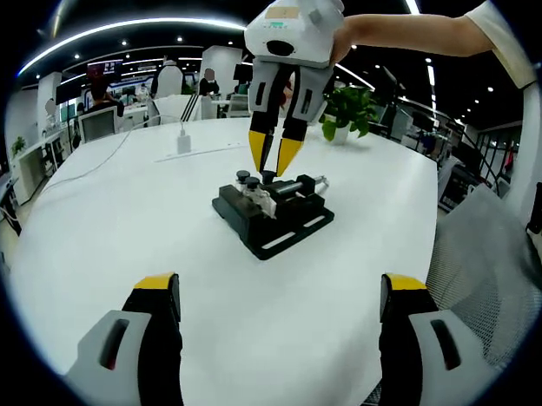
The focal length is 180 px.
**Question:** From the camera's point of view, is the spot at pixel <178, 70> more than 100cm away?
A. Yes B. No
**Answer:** A

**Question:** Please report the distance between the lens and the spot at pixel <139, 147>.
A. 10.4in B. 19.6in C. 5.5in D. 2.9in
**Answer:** B

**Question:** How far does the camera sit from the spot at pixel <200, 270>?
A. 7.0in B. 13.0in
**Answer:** A

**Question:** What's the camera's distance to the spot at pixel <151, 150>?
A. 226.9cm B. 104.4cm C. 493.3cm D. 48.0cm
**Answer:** D

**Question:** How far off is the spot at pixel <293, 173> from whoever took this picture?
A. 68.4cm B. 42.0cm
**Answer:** B

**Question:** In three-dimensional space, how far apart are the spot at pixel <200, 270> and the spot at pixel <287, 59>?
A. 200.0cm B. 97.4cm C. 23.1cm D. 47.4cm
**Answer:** C

